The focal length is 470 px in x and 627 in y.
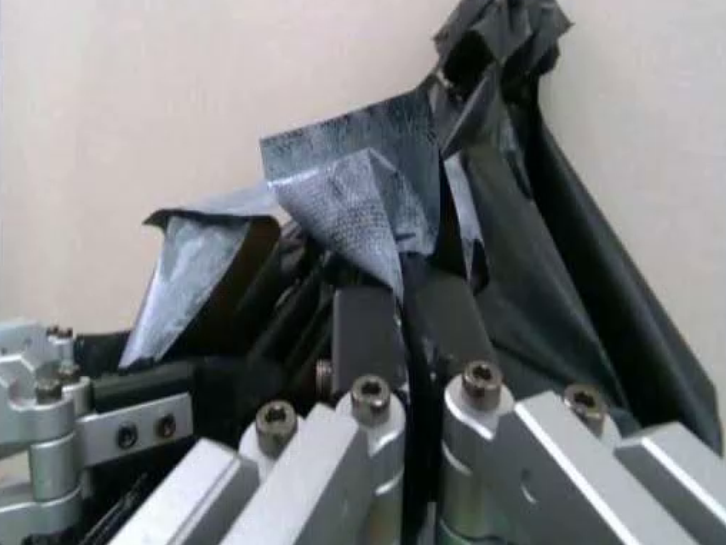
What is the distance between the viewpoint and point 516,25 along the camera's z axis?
25.7cm

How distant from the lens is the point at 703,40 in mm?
261

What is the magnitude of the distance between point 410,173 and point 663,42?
0.23 m

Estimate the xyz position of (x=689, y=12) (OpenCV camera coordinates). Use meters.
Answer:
(0.182, -0.109, 0.263)

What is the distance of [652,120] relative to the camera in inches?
10.76

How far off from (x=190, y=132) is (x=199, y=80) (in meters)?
0.04

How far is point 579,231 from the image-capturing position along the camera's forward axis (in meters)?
0.26

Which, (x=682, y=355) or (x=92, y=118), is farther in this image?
(x=92, y=118)

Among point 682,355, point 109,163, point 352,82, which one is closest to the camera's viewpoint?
point 682,355

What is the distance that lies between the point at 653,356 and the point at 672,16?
0.14 meters

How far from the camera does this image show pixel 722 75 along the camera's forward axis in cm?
25.9

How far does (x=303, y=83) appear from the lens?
37.0 centimetres

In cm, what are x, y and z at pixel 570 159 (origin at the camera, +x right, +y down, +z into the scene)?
(12.9, -5.3, 29.4)

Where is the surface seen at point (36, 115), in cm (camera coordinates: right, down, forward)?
(-38.5, -13.9, 52.3)

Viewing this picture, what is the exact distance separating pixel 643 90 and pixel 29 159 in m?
0.62

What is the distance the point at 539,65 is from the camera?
0.858 ft

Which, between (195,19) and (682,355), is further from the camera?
(195,19)

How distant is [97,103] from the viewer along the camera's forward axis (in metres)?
0.48

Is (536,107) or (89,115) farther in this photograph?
(89,115)

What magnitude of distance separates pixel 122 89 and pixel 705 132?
485mm

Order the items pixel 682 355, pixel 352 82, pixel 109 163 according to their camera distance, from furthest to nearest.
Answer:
pixel 109 163 → pixel 352 82 → pixel 682 355

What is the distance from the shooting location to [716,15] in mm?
258

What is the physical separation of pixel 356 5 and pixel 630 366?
25.7 cm
